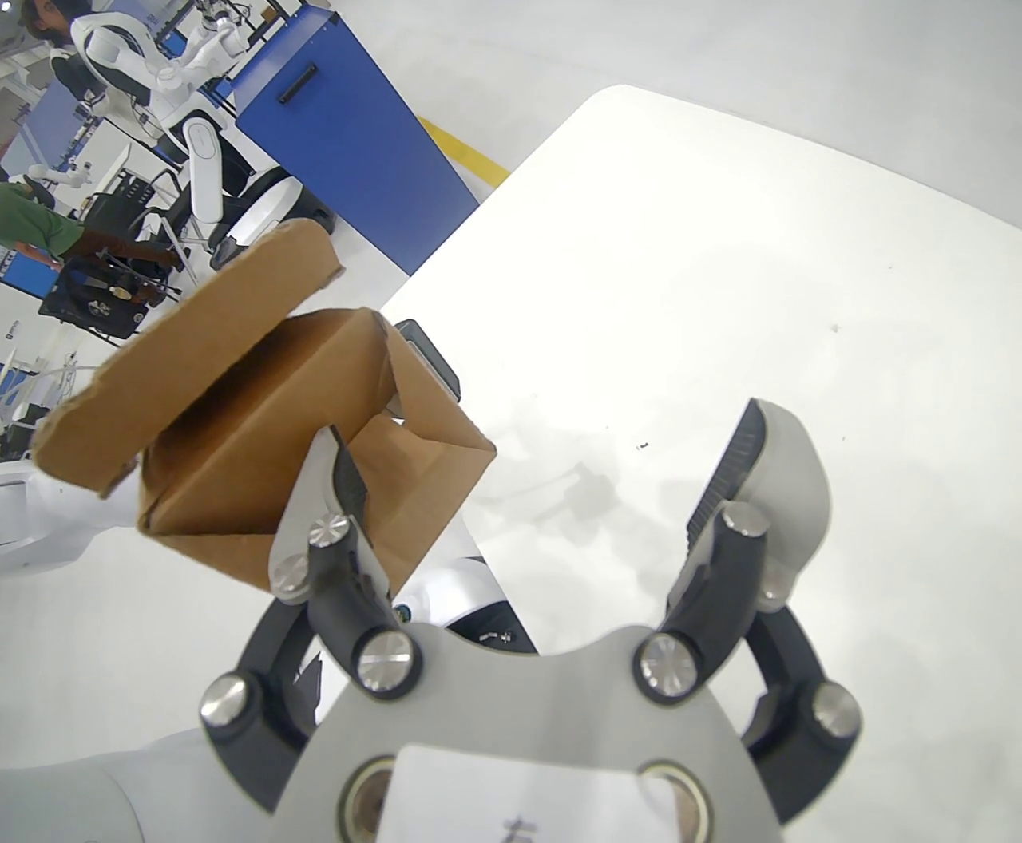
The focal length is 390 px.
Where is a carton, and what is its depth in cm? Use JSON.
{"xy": [221, 396], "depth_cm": 10.5}
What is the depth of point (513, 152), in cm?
173.9
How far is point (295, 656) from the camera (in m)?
0.076
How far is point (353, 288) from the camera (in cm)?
196.5
